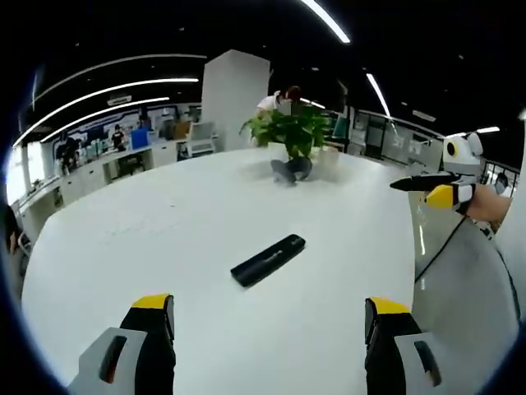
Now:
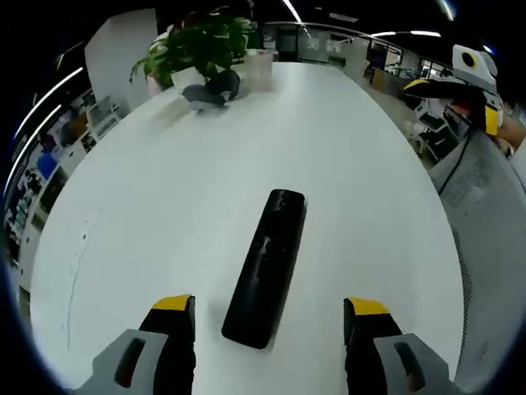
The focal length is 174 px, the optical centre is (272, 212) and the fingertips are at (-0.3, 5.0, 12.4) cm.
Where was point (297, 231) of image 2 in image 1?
[291, 256]
